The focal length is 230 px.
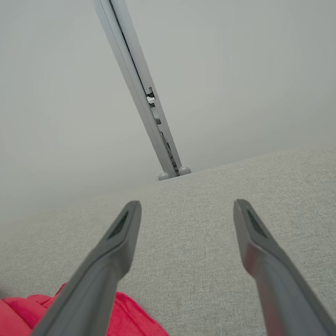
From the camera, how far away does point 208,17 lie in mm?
571

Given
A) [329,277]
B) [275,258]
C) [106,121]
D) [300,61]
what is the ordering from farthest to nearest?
[106,121]
[300,61]
[329,277]
[275,258]

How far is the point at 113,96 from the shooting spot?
67.7 cm

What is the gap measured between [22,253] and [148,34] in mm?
558

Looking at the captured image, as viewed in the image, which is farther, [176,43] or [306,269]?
[176,43]

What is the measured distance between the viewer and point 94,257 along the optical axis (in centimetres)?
7.4

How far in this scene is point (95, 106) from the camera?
694 mm

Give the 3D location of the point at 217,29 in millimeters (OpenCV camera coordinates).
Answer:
(123, -340, 579)

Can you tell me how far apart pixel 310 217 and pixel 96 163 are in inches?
26.17

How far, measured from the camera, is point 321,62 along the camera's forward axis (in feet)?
1.908

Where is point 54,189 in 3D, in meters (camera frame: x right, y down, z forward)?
(-0.401, 0.078, 0.843)

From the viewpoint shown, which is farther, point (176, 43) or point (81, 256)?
point (176, 43)

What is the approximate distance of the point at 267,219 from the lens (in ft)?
0.898

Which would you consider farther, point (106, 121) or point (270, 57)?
point (106, 121)

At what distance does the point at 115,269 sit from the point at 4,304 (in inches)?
9.56

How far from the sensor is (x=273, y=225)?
0.263 metres

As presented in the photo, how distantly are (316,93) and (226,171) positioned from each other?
41.5cm

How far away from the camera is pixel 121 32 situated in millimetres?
613

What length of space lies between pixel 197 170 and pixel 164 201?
39.9 centimetres

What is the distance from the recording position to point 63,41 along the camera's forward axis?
62.3cm

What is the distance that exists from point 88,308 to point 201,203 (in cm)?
29.9

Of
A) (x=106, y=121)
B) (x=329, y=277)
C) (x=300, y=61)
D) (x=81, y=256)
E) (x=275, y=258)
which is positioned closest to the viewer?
(x=275, y=258)

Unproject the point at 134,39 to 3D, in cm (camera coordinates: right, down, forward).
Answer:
(-8.3, -32.4, 61.3)
